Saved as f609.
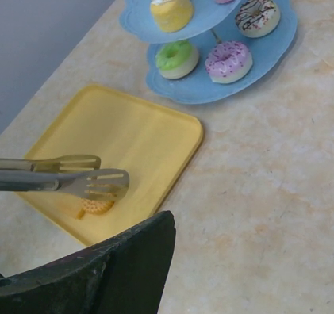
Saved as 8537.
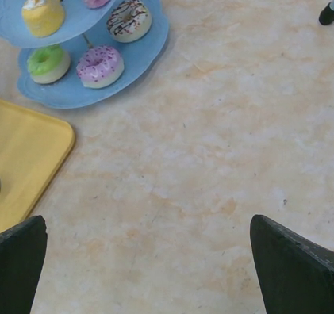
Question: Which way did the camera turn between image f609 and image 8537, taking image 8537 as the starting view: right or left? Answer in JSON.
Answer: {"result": "left"}

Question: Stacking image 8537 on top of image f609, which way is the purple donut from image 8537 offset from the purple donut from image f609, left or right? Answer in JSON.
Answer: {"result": "left"}

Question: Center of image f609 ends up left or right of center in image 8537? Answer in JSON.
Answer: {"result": "left"}

